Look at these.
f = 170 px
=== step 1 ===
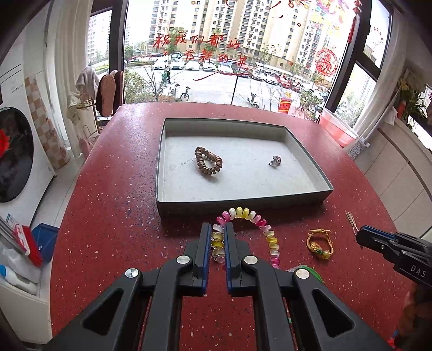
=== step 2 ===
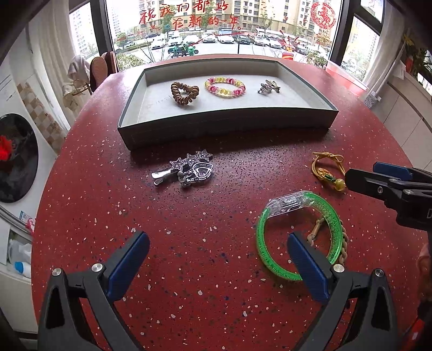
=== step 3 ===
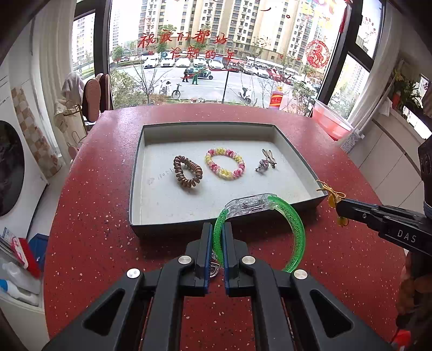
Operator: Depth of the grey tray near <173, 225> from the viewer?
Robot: approx. 16.9 cm
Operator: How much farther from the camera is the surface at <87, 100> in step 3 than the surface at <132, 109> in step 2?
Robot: 37.3 cm
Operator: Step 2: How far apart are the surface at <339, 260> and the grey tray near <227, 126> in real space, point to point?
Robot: approx. 17.7 cm
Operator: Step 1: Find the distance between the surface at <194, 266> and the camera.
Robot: approx. 7.7 cm
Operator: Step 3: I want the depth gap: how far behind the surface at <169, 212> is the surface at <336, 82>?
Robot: approx. 78.8 cm
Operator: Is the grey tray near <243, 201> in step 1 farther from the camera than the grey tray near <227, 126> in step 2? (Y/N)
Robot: Y
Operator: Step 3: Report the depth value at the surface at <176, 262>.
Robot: approx. 7.8 cm
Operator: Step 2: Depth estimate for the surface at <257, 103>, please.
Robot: approx. 22.4 cm
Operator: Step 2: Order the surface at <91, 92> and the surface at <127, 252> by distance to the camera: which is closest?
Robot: the surface at <127, 252>
